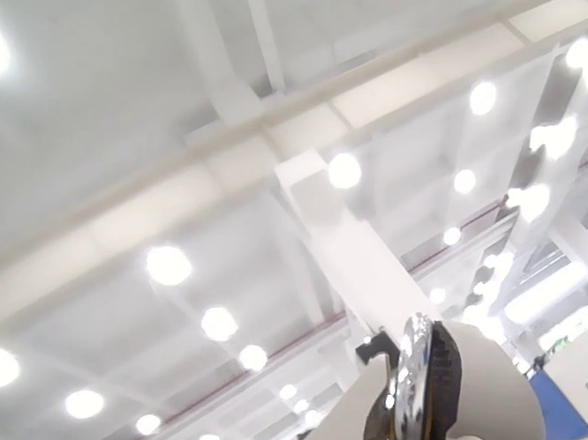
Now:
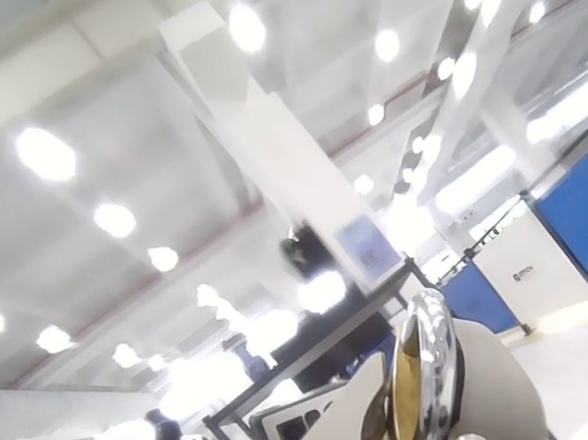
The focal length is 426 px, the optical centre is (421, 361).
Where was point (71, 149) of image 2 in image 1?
[190, 261]
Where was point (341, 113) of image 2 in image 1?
[421, 235]
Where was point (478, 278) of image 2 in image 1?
[549, 386]
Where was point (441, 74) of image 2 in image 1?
[509, 204]
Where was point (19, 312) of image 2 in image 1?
[123, 397]
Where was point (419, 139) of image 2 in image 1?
[492, 256]
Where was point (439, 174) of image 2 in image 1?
[510, 286]
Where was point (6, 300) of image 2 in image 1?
[114, 386]
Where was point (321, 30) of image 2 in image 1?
[408, 168]
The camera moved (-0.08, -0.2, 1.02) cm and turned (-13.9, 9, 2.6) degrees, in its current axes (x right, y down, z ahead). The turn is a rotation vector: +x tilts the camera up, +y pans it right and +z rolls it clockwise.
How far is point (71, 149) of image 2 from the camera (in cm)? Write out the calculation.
Match in image 1: (190, 261)
Lens distortion: too large to triangulate
Estimated depth: about 370.4 cm
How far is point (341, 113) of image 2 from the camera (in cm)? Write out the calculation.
Match in image 1: (421, 235)
Lens distortion: small
Without the rotation = (421, 235) rotated by (13.9, -9, -2.6) degrees = (340, 110)
Disparity in y = 110 - 113 = -3 px, too small to triangulate
Estimated depth: about 542.4 cm
